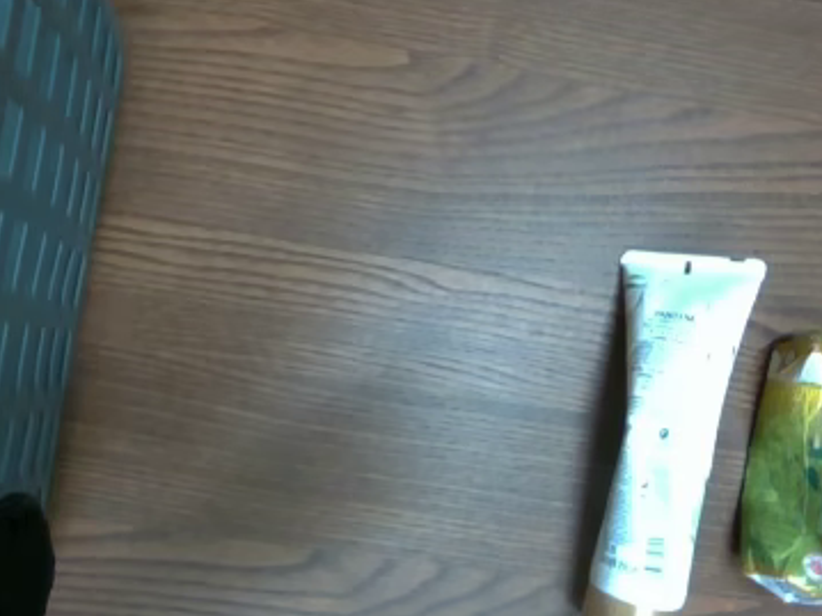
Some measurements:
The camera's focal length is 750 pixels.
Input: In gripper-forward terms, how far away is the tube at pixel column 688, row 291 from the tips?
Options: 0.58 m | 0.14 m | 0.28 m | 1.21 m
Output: 0.28 m
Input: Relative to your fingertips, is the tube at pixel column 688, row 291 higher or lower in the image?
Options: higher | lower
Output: higher
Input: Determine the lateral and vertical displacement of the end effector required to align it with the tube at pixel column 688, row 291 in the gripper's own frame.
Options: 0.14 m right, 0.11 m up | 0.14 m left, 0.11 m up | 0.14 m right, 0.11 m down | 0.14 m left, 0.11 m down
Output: 0.14 m right, 0.11 m down
